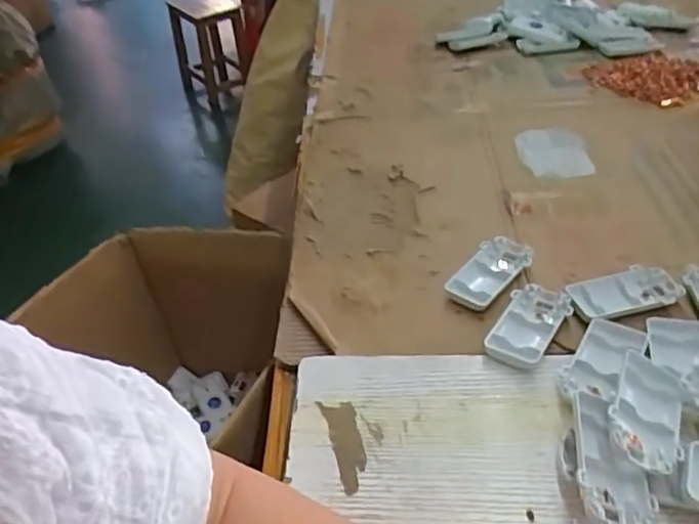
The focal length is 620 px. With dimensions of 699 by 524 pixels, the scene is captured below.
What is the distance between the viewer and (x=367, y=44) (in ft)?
3.762

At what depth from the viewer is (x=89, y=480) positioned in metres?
0.245

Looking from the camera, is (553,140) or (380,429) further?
(553,140)

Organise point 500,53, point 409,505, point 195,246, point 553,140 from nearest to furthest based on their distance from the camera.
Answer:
point 409,505 → point 553,140 → point 195,246 → point 500,53

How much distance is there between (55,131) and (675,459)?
174.8 cm

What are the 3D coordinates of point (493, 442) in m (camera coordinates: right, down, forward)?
(0.105, 0.131, 0.449)

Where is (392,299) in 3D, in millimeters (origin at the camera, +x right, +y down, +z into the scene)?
(40, 35, 579)

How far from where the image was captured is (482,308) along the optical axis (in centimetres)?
54.9

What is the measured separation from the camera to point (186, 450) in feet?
1.049

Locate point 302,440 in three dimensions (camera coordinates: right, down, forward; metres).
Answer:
(-0.035, 0.134, 0.462)

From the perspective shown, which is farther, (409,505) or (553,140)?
(553,140)

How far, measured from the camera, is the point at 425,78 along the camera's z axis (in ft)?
3.003

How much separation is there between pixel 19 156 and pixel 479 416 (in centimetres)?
166.9

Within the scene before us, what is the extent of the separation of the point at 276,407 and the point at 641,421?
0.914ft

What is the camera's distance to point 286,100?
1476 mm

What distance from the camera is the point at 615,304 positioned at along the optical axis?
54.0 centimetres

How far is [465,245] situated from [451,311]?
89mm

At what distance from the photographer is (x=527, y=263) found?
581 mm

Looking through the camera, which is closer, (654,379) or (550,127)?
(654,379)

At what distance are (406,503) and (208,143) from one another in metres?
1.692

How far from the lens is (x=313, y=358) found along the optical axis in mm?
518

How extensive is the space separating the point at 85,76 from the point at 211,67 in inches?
21.32

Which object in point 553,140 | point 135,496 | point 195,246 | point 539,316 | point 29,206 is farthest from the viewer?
point 29,206
